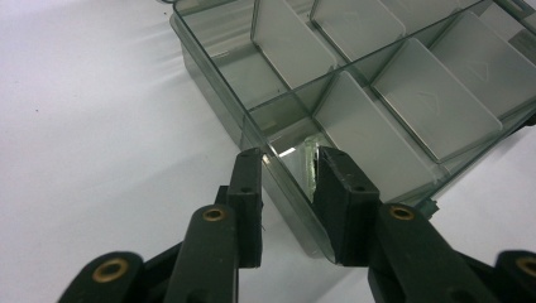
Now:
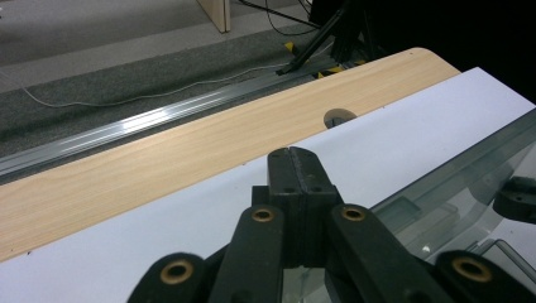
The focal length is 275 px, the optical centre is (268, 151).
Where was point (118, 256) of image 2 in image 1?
out of view
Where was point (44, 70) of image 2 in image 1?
out of view
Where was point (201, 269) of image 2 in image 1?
on the gripper
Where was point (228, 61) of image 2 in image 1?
out of view
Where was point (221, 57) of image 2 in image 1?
out of view
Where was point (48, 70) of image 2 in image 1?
out of view
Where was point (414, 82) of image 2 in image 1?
out of view
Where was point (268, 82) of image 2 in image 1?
out of view
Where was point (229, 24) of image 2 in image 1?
out of view
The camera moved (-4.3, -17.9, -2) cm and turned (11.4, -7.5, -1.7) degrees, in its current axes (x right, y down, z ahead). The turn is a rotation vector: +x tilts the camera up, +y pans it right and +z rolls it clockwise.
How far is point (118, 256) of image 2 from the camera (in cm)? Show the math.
Match in image 1: out of view, so can't triangulate
Estimated depth ~ 23.1 cm
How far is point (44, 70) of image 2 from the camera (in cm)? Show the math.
Match in image 1: out of view, so can't triangulate
Estimated depth ~ 133.0 cm
